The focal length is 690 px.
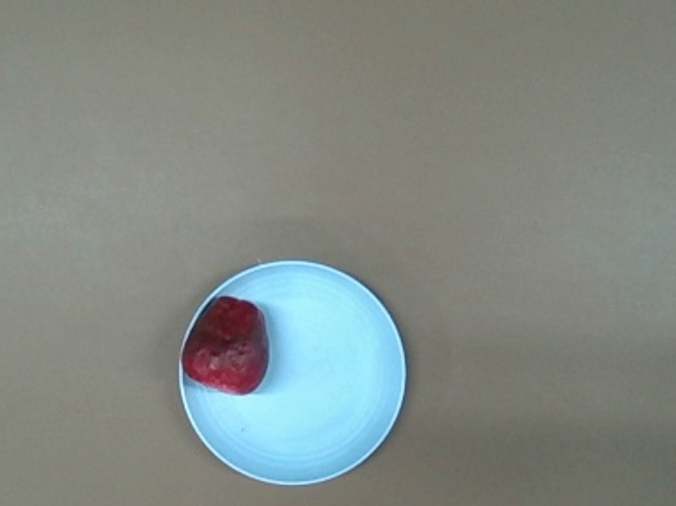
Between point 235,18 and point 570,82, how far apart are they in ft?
0.99

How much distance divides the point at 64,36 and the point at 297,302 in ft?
1.03

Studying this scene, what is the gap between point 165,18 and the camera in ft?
2.04

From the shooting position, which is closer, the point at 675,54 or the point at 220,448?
the point at 220,448

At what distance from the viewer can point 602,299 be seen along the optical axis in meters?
0.64

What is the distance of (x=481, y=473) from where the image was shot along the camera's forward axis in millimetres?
631

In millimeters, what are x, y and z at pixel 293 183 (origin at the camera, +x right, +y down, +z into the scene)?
(-41, -61, 627)

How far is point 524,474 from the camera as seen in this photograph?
0.63 meters

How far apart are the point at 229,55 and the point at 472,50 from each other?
216 millimetres

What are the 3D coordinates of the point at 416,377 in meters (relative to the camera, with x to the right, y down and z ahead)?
(0.071, 0.115, 0.629)

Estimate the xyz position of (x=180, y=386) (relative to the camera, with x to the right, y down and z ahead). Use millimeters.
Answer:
(-146, 123, 618)

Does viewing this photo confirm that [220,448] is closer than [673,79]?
Yes

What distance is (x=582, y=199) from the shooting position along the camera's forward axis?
2.098 feet

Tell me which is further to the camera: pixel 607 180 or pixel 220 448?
pixel 607 180

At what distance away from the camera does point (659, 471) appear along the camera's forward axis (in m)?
0.64

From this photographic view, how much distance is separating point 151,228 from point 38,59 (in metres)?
0.18

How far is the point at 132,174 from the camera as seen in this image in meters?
0.62

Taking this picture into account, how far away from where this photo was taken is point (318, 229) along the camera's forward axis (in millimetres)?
627

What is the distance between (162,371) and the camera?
618mm

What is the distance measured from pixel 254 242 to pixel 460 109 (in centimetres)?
21.9

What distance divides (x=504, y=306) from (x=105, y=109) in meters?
0.40
